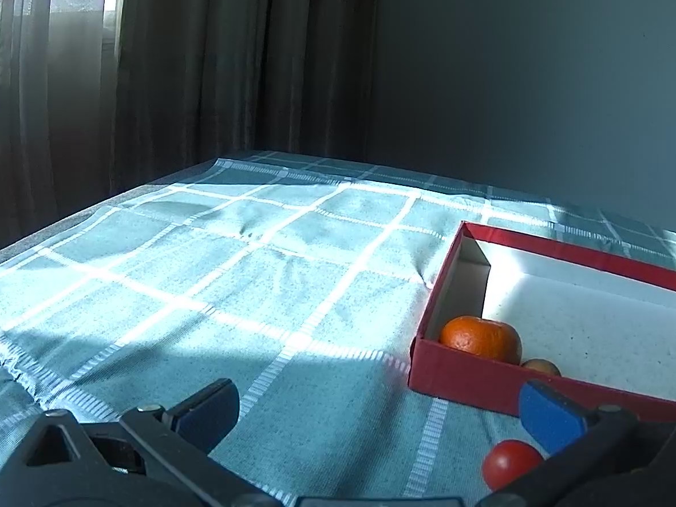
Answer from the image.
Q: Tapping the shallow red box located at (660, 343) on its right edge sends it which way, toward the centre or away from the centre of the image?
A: Toward the centre.
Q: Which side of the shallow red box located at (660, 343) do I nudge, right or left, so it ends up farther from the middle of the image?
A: Left.
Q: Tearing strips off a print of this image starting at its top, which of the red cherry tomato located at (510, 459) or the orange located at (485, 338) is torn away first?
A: The orange.
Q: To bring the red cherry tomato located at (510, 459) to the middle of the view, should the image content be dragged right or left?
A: Left.
